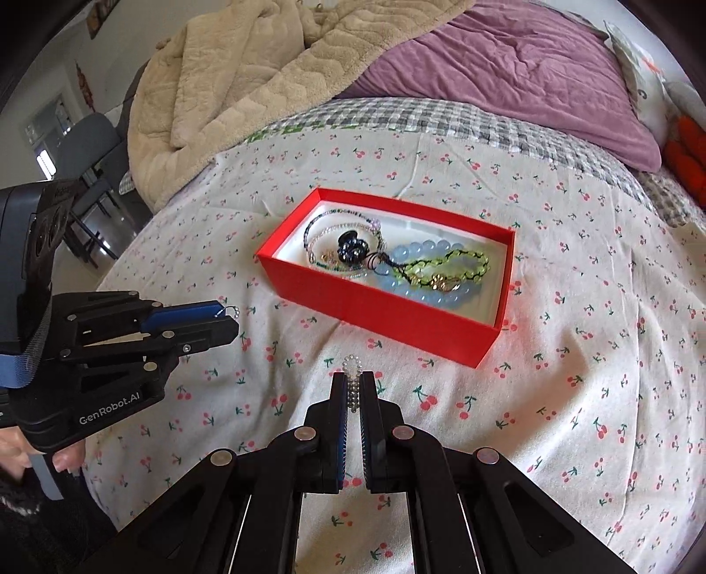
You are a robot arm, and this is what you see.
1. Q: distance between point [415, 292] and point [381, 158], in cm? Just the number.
24.6
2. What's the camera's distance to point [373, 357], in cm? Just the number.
19.3
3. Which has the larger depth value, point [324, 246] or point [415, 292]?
point [324, 246]
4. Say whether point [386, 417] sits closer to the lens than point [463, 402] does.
Yes
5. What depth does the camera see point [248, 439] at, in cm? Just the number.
17.3
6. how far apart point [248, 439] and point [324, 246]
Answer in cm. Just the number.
16.3
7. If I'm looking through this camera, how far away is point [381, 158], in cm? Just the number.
32.8
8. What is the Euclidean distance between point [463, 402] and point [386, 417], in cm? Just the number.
10.4
